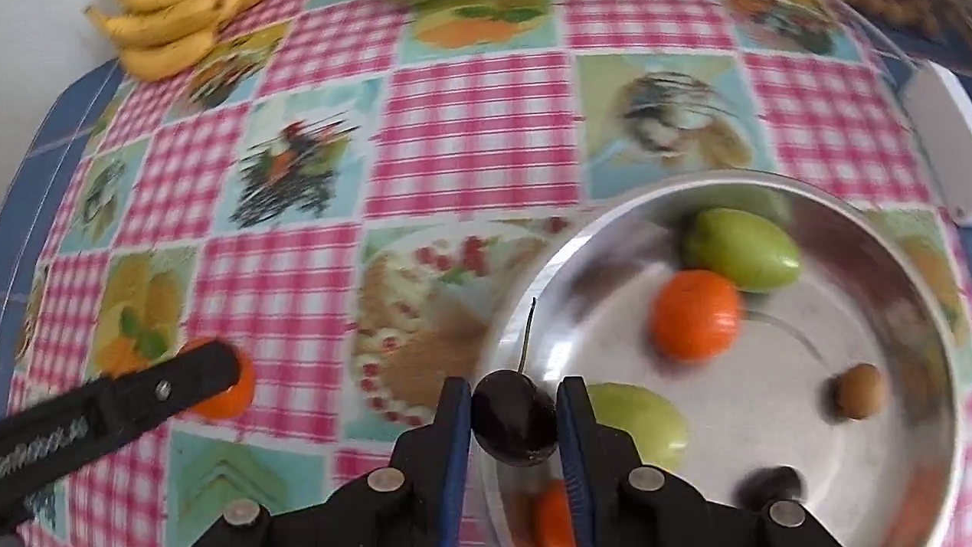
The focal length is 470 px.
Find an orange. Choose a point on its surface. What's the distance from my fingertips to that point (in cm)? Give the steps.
Where the fingertips would meet: at (512, 400), depth ≈ 12.9 cm
Orange: at (695, 316), depth ≈ 18.1 cm
Forward = object depth - fingertip depth = 18.1 - 12.9 = 5.2 cm
Right of the fingertips ≈ 7.5 cm
Down from the fingertips ≈ -1.8 cm
Total distance = sqrt(forward^2 + right^2 + down^2) = sqrt(5.2^2 + 7.5^2 + (-1.8)^2) = 9.3 cm
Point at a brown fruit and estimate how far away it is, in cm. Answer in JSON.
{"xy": [861, 395], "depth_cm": 16.6}
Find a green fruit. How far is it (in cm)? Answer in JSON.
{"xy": [733, 244], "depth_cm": 19.1}
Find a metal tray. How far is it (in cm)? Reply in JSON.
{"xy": [882, 479], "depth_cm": 15.8}
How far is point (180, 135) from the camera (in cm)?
32.9
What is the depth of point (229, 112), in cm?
32.7
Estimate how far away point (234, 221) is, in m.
0.279
